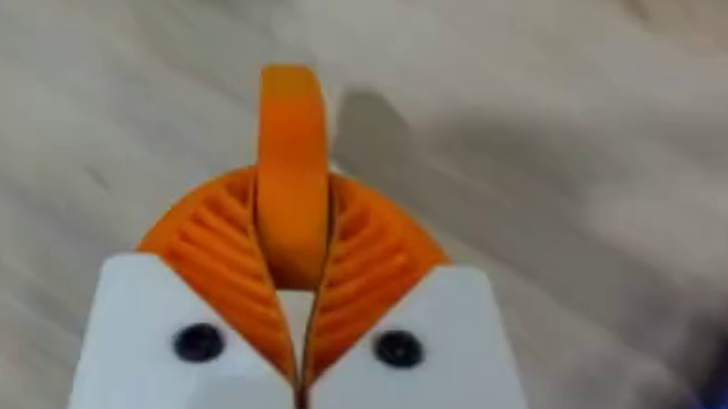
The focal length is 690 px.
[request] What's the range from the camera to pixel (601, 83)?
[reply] 36.7 cm
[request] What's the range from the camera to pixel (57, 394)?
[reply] 39.0 cm
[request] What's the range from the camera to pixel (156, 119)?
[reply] 37.3 cm
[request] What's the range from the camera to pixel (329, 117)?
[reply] 37.1 cm
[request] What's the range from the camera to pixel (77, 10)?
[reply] 36.6 cm
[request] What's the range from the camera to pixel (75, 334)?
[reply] 38.7 cm
